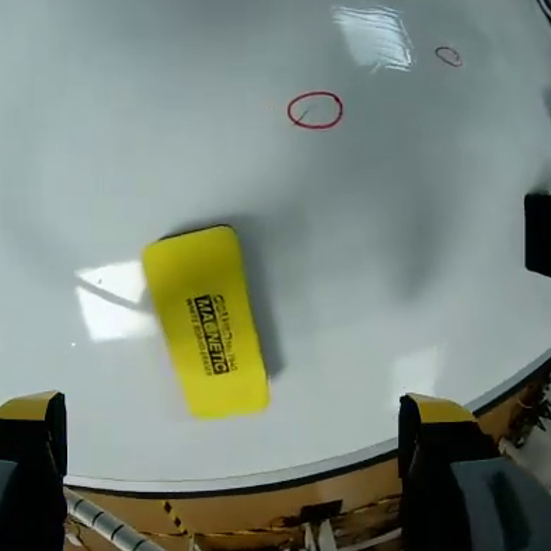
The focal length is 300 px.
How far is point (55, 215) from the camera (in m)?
0.164
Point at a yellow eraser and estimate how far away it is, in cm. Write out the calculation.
Location: (192, 268)
Opposite edges: (165, 334), (251, 315)
Apparent span = √((251 − 165)² + (334 − 315)²) = 88 px
True span ≈ 4.7 cm
Distance from the camera = focal length × true span / apparent span = 300 × 4.7 / 88 = 16.0 cm
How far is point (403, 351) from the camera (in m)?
0.185
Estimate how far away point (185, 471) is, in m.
0.203
